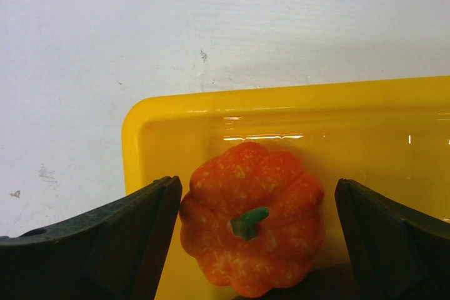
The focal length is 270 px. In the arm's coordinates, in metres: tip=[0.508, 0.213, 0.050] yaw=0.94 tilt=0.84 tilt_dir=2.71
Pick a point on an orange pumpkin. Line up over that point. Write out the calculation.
Orange pumpkin: pixel (249, 230)
Going straight down, the gripper lands at: (257, 182)
Error right in the picture ≈ 0.002 m
Error up in the picture ≈ -0.018 m
Picture right, in the arm's axes = (cos(yaw), sin(yaw)) = (cos(0.94), sin(0.94)) = (0.590, 0.808)
Picture up, in the arm's axes = (-sin(yaw), cos(yaw)) = (-0.808, 0.590)
Move = error right × picture right + error up × picture up = 0.002 × (0.590, 0.808) + (-0.018) × (-0.808, 0.590) = (0.016, -0.009) m
Target = tip + move = (0.508, 0.213) + (0.016, -0.009) = (0.524, 0.204) m
Length of the move = √(0.016² + (-0.009)²) = 0.018 m
Lined up before the move (within 0.02 m)? 0.018 < 0.02, so yes
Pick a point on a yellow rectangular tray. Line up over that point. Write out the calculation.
Yellow rectangular tray: pixel (422, 137)
Going straight down, the gripper lands at: (257, 182)
Error right in the picture ≈ 0.093 m
Error up in the picture ≈ 0.024 m
Picture right, in the arm's axes = (cos(yaw), sin(yaw)) = (cos(0.94), sin(0.94)) = (0.590, 0.808)
Picture up, in the arm's axes = (-sin(yaw), cos(yaw)) = (-0.808, 0.590)
Move = error right × picture right + error up × picture up = 0.093 × (0.590, 0.808) + 0.024 × (-0.808, 0.590) = (0.035, 0.089) m
Target = tip + move = (0.508, 0.213) + (0.035, 0.089) = (0.543, 0.302) m
Length of the move = √(0.035² + 0.089²) = 0.096 m
Lined up before the move (within 0.02 m)? 0.096 ≥ 0.02, so no
